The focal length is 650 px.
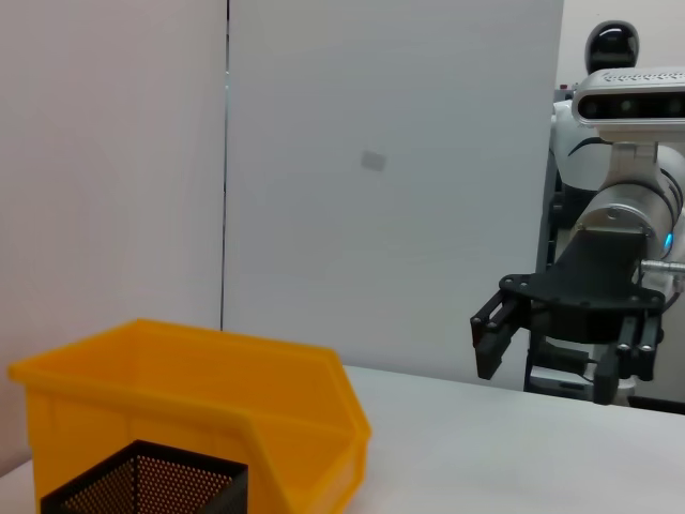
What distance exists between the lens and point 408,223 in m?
0.804

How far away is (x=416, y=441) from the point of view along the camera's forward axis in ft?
2.061

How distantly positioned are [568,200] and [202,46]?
1815 mm

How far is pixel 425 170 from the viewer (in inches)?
31.07

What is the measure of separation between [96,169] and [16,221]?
4.17 inches

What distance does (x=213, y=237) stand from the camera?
2.773 feet

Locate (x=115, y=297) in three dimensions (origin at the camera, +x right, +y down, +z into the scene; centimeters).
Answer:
(-22.2, 3.8, 66.1)

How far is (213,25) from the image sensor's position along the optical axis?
0.795 metres

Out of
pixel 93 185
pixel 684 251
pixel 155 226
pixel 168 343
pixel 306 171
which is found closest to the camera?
pixel 168 343

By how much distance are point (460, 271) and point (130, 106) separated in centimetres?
41.9

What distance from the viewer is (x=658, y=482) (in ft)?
1.882

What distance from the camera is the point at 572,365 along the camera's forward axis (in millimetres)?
2415

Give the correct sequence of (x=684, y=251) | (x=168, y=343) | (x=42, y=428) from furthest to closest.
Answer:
(x=684, y=251) → (x=168, y=343) → (x=42, y=428)

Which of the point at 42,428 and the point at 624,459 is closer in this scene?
the point at 42,428

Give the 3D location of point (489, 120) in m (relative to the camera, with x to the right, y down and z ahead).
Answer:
(0.179, -0.162, 0.762)

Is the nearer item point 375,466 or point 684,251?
point 375,466

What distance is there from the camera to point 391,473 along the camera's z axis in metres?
0.566

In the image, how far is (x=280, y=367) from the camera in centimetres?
51.4

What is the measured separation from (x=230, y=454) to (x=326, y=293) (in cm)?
46.2

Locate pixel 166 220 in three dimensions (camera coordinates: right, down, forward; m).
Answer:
(-0.189, -0.045, 0.734)

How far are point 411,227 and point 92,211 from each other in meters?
0.373

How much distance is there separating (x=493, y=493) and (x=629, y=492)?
0.118 m

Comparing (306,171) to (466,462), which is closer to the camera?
(466,462)
